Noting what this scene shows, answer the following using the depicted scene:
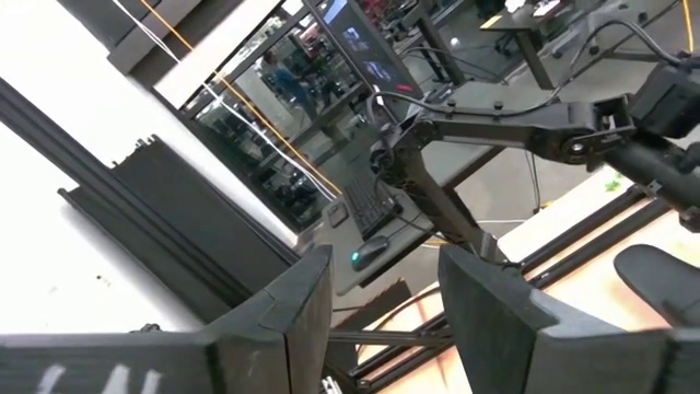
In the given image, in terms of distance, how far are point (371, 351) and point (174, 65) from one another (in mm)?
3367

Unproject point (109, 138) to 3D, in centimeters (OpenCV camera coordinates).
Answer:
(-211.7, -50.5, 301.4)

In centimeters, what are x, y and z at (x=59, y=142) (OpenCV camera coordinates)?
(-41.5, -7.6, 49.0)

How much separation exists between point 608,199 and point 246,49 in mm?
3335

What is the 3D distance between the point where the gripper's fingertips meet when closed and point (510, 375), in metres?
0.048

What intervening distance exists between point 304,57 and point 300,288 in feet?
11.890

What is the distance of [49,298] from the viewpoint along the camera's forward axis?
238.7cm

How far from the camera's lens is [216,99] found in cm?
340.2

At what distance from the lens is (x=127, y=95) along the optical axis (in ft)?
10.417

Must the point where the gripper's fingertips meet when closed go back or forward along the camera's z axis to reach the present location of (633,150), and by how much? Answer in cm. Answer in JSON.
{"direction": "forward", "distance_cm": 31.2}

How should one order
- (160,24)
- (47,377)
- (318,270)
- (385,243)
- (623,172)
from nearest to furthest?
1. (47,377)
2. (318,270)
3. (623,172)
4. (385,243)
5. (160,24)

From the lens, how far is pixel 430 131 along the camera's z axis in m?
0.502

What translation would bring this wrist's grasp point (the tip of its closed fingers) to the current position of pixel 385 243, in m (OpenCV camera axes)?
(0.070, 0.111, 0.888)

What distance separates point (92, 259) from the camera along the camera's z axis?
264.0 centimetres

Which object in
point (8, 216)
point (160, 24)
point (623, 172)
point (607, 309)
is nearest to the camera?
point (623, 172)

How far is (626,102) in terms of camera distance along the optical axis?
426 mm

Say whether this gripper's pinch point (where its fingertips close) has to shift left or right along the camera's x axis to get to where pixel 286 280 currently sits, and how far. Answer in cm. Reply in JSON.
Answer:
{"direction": "left", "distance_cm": 2.6}

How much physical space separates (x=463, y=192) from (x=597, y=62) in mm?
1495

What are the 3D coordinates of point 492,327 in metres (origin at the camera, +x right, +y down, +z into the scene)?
(0.028, 0.027, 0.073)

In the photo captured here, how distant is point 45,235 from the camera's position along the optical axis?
8.173 ft

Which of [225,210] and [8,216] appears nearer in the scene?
[8,216]

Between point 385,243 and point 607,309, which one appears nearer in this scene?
point 607,309

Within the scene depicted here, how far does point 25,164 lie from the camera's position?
2566 millimetres

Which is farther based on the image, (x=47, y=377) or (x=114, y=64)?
(x=114, y=64)

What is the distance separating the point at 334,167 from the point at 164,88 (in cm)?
177.3

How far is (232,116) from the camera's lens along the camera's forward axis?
3487 millimetres

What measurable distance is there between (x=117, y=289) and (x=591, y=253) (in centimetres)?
309.6
